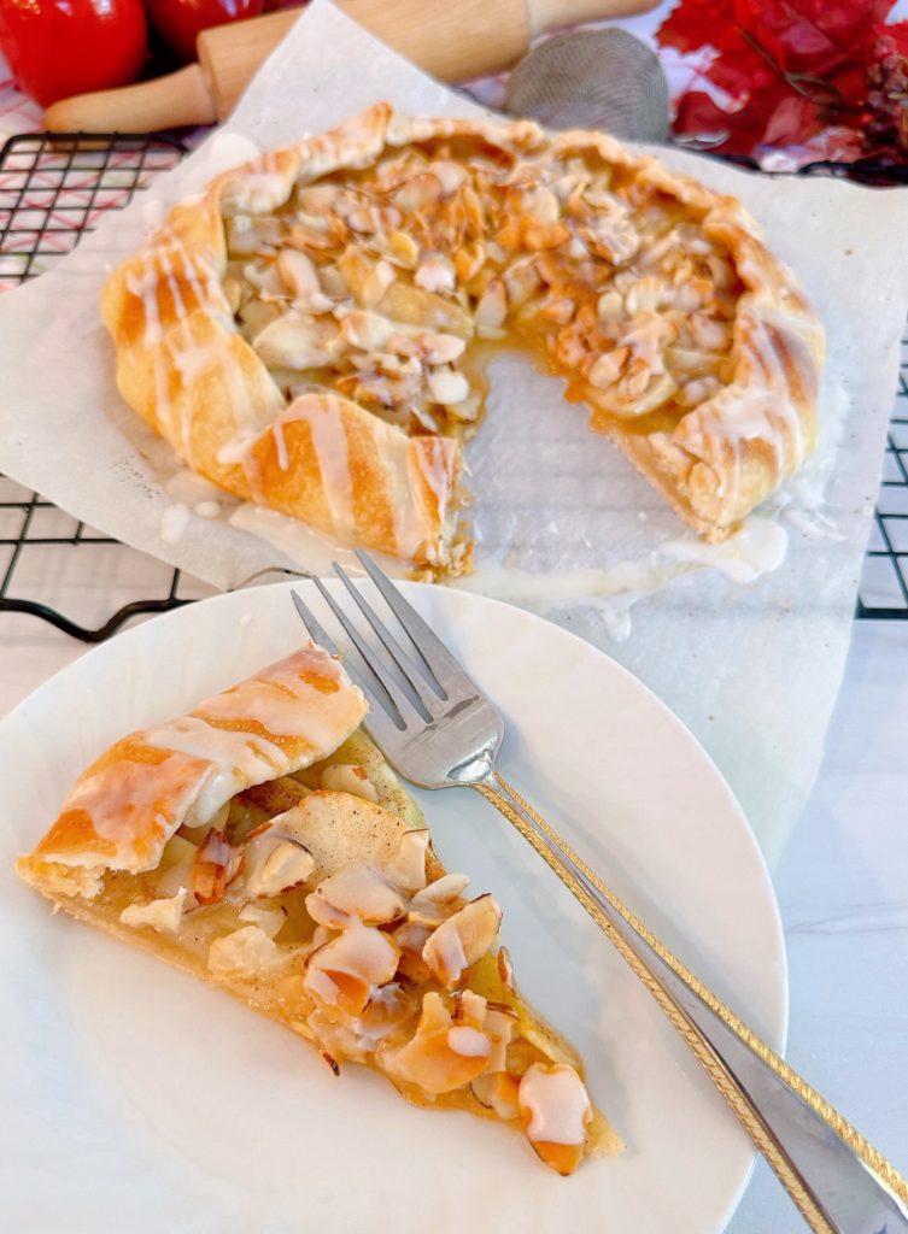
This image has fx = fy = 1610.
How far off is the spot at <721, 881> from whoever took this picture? Roughly 0.342 meters.
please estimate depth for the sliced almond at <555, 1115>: Roughly 0.313 meters.
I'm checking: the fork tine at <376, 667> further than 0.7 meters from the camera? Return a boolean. False
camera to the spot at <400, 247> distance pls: Roughly 0.502 meters.
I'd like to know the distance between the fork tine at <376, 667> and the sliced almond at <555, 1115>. Roughly 0.117 meters.
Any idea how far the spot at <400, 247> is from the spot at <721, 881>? Roughly 0.246 meters.
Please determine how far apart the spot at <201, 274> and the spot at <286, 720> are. Roughly 0.181 meters.
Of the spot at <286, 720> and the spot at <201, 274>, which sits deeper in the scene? The spot at <201, 274>.
